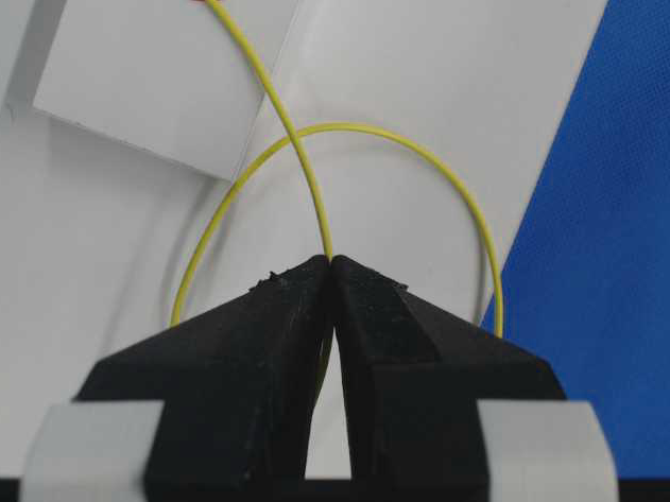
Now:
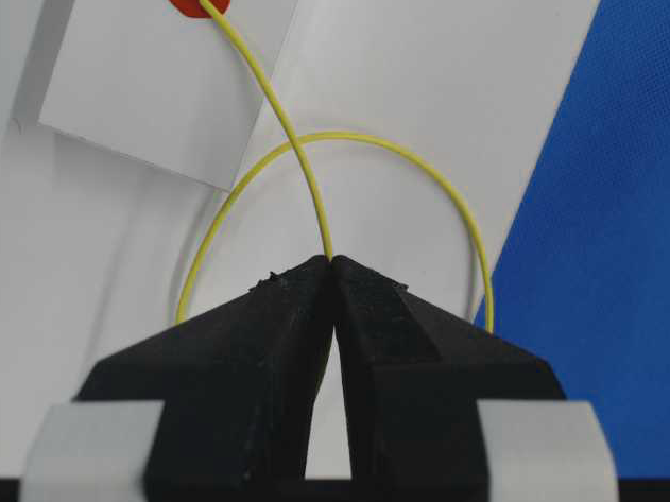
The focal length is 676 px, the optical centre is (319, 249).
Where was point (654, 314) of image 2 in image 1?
[665, 317]
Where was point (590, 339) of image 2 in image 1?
[600, 342]
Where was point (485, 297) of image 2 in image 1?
[494, 297]
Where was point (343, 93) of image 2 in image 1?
[349, 85]
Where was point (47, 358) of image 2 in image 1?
[37, 359]
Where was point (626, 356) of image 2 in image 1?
[637, 360]
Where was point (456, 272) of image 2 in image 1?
[463, 271]
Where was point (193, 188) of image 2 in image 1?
[194, 180]
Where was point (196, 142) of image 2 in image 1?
[199, 130]
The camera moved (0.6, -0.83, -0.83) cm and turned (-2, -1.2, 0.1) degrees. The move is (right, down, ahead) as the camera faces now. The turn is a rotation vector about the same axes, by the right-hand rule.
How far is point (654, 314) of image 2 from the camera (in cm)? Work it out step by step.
Same point in image 1: (665, 317)
Lens distortion: small
With the camera's turn undone = (665, 317) rotated by (2, 1.2, -0.1) degrees = (682, 293)
Shift in x = 682 − 654 = 28 px
Pixels from centre = 682 − 319 = 363 px
Depth = (focal length × move right − pixels from centre × move ahead) / shift = (676 × 0.6 − 363 × (-0.83)) / 28 = (405.6 − (-301.29)) / 28 = 706.89 / 28 = 25.2 cm
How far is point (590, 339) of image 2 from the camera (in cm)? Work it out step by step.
Same point in image 1: (600, 342)
Lens distortion: small
With the camera's turn undone = (600, 342) rotated by (2, 1.2, -0.1) degrees = (616, 318)
Shift in x = 616 − 590 = 26 px
Pixels from centre = 616 − 319 = 297 px
Depth = (focal length × move right − pixels from centre × move ahead) / shift = (676 × 0.6 − 297 × (-0.83)) / 26 = (405.6 − (-246.51)) / 26 = 652.11 / 26 = 25.1 cm
